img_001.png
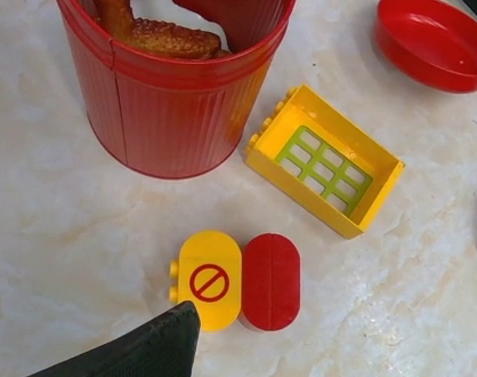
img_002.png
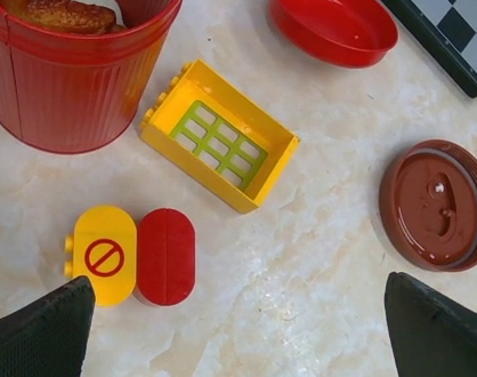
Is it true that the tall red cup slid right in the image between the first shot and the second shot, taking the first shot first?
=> No
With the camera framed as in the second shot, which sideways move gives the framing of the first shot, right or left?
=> Left
